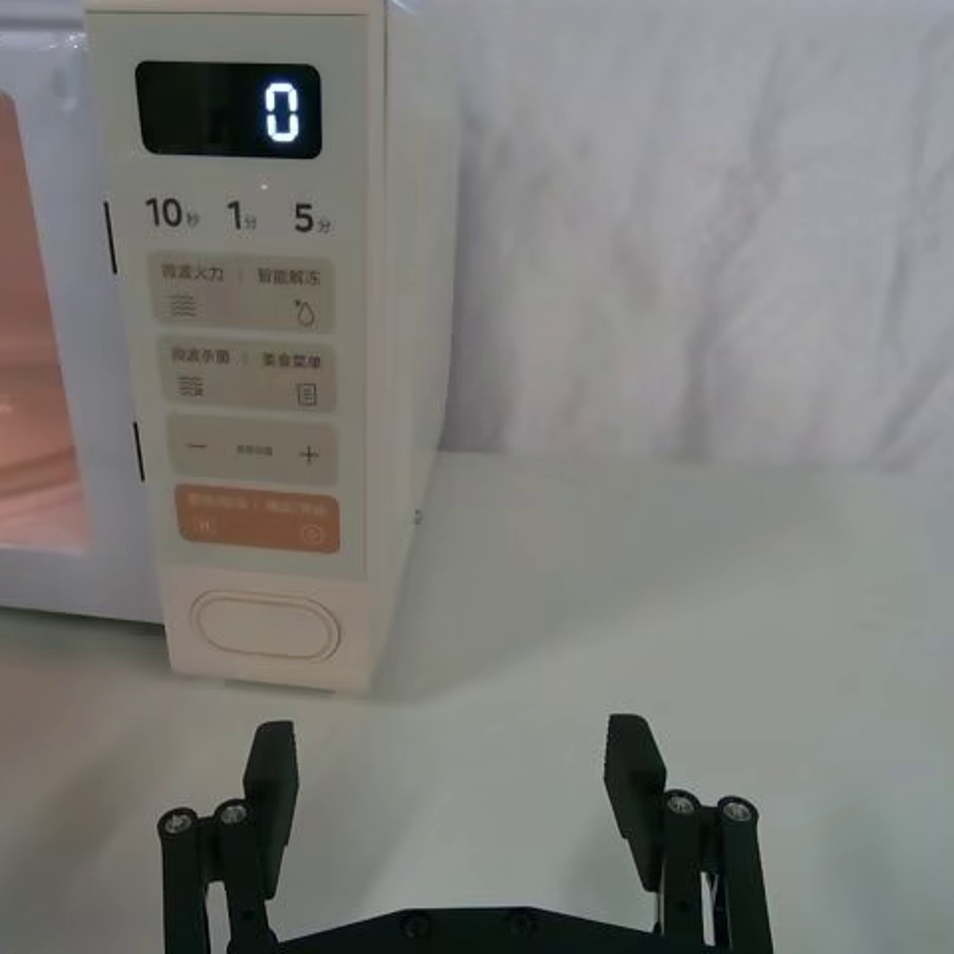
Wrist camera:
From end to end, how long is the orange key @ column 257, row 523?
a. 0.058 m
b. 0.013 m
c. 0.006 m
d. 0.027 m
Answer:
a. 0.058 m
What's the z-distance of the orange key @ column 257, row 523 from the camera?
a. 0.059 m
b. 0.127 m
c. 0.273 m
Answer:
c. 0.273 m
